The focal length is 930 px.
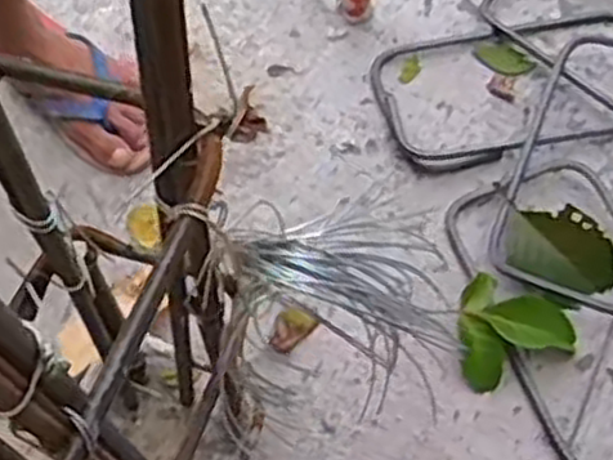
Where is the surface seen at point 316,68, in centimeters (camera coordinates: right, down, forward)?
(1.0, -17.2, 100.2)

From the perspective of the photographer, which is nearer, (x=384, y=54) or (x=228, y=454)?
(x=228, y=454)

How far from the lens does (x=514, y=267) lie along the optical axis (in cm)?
87.7

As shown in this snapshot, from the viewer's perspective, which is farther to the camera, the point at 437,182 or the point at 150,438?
the point at 437,182

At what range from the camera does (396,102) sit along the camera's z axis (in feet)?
3.21

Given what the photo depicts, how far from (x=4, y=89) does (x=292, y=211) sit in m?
0.33

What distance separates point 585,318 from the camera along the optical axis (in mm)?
875

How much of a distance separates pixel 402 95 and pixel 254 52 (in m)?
0.17

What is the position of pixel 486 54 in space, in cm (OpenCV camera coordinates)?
(19.4, -18.9, 101.2)

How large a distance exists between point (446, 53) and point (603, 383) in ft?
1.27

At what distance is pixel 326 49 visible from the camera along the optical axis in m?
1.01

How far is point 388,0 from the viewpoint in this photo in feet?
3.43

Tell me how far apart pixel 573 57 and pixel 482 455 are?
445mm

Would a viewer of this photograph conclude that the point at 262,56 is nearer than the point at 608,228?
No

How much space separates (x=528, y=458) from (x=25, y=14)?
2.064 ft

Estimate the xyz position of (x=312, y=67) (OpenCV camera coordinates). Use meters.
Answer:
(0.006, -0.174, 1.004)

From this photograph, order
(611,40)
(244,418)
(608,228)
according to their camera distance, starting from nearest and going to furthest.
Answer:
1. (244,418)
2. (608,228)
3. (611,40)

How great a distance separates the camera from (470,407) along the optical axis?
844 millimetres

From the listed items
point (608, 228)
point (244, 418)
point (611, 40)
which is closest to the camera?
point (244, 418)

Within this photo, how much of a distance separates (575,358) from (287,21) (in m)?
0.48

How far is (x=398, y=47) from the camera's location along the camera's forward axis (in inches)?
39.62

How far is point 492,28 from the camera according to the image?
101.5 cm

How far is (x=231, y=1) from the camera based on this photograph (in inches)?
41.22
